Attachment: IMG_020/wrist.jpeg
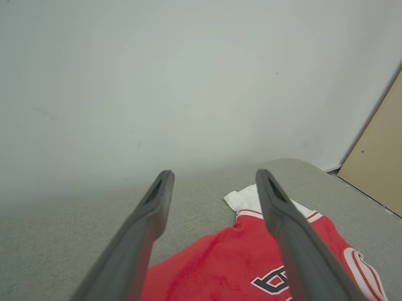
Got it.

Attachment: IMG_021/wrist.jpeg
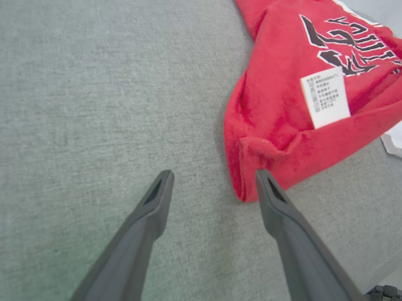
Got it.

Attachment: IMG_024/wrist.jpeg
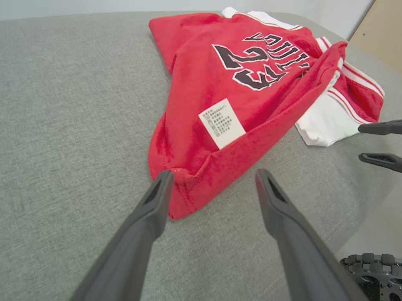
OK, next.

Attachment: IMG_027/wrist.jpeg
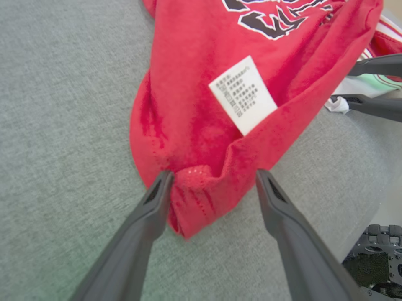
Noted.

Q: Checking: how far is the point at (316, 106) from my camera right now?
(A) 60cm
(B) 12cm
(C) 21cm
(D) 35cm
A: (B) 12cm
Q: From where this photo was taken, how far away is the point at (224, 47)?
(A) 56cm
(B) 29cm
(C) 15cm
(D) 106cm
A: (C) 15cm
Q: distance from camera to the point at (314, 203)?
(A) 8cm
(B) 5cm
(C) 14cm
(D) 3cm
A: (C) 14cm
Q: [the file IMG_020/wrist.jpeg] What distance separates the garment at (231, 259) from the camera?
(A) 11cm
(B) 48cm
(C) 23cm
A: (C) 23cm
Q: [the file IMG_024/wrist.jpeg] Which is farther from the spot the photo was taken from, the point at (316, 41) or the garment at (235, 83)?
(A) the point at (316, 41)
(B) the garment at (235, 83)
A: (A) the point at (316, 41)
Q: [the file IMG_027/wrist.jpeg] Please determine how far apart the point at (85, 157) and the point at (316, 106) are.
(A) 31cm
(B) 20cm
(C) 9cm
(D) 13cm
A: (D) 13cm
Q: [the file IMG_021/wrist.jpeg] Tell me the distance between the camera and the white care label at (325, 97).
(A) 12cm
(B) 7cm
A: (A) 12cm
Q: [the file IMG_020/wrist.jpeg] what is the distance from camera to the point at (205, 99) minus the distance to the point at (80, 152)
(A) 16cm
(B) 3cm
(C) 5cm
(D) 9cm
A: (D) 9cm
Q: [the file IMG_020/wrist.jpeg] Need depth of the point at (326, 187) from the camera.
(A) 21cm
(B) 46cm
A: (B) 46cm
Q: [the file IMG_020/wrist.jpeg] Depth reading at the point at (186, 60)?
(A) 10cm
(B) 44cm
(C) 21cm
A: (B) 44cm
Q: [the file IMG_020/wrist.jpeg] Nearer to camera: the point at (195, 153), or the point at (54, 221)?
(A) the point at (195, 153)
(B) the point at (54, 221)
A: (B) the point at (54, 221)
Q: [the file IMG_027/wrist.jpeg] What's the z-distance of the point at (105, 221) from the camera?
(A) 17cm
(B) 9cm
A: (B) 9cm
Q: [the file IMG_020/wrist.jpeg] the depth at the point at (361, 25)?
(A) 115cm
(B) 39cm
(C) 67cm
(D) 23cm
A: (C) 67cm
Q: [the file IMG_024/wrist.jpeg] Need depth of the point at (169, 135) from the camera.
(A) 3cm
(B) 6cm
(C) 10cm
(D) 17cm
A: (D) 17cm
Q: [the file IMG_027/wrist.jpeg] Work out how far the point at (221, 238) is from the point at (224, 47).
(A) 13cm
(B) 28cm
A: (A) 13cm
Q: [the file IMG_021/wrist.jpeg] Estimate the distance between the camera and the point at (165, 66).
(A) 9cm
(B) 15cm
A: (B) 15cm
